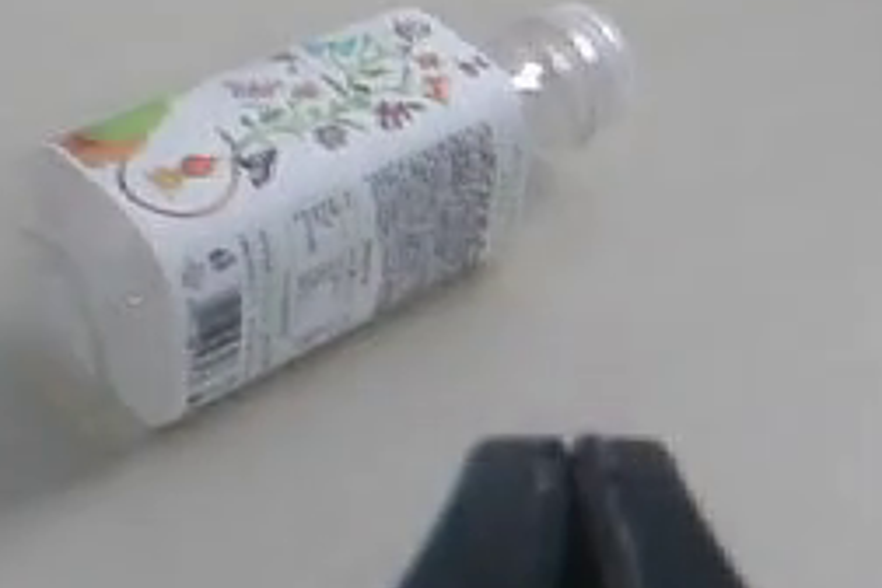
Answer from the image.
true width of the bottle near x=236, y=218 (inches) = 2.7
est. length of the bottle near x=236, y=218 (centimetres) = 17.1
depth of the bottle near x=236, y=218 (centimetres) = 38.6
